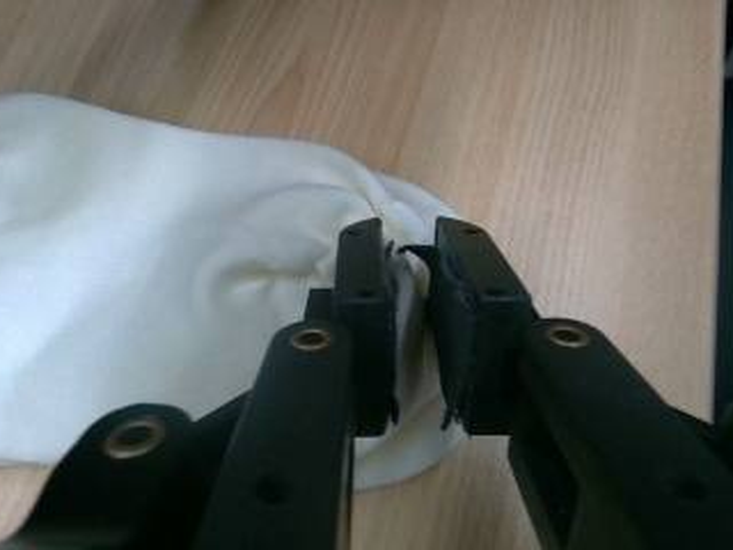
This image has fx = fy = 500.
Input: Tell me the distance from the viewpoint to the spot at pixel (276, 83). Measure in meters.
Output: roughly 0.148 meters
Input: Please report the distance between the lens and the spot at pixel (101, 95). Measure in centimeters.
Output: roughly 15.2 centimeters
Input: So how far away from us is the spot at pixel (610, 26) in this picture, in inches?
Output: roughly 5.7 inches
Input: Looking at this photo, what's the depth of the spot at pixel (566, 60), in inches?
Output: roughly 5.6 inches
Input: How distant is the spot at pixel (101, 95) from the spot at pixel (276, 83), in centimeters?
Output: roughly 5.4 centimeters
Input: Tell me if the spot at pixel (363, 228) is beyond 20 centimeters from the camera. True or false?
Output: false
